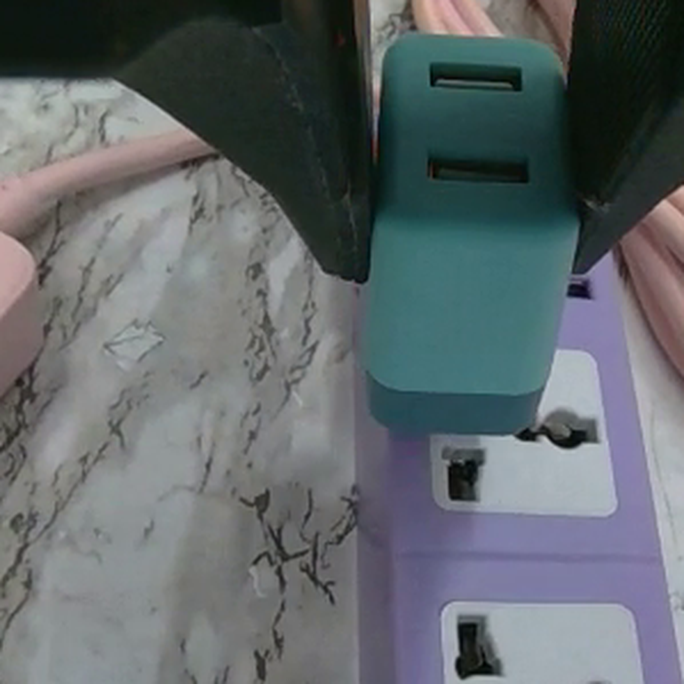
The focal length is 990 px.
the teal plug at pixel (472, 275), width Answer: 1.0 inches
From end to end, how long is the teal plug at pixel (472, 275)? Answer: 2.2 inches
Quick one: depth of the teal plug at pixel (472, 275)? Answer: 4.9 inches
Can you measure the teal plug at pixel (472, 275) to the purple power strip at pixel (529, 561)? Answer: 2.5 inches
